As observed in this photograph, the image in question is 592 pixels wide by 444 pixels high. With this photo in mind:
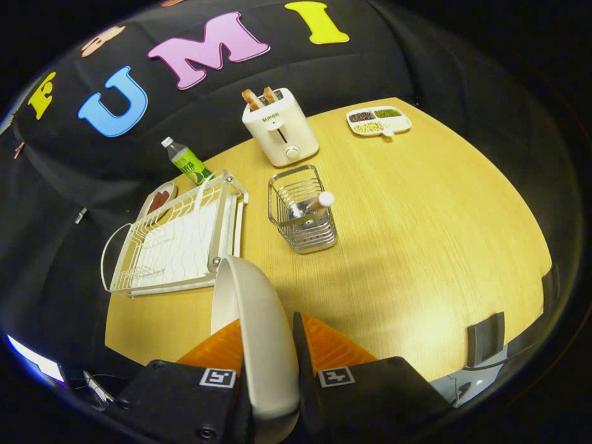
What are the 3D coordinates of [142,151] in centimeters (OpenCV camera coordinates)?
(-60.9, -34.4, 63.2)

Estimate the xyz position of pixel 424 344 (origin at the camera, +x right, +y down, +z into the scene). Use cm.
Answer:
(14.4, 14.7, 15.4)

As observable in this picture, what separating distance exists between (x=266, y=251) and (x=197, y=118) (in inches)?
24.68

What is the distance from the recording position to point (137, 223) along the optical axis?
491 mm

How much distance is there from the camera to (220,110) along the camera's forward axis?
0.60 meters

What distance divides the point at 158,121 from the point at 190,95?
0.548ft

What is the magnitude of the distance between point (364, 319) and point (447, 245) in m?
0.15

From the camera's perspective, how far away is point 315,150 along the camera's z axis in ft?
1.40

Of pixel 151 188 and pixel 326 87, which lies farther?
pixel 151 188

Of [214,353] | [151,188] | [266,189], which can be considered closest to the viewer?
[214,353]

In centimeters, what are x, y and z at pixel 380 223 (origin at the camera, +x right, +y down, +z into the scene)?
(11.9, 0.2, 27.6)

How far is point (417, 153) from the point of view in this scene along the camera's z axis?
1.092 feet

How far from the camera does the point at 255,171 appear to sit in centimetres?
50.2

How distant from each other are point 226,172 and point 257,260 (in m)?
0.21

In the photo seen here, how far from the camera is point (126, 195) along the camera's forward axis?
78.3 centimetres

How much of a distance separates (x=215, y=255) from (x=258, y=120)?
295mm

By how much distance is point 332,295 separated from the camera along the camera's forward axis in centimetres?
24.2

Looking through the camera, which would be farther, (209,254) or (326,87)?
(326,87)

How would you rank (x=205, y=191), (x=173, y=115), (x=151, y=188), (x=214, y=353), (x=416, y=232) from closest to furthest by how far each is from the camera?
(x=214, y=353)
(x=416, y=232)
(x=205, y=191)
(x=173, y=115)
(x=151, y=188)

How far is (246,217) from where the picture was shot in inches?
15.82

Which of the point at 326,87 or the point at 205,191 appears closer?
the point at 205,191

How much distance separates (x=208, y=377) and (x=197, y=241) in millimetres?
390

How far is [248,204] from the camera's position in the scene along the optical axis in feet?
1.40
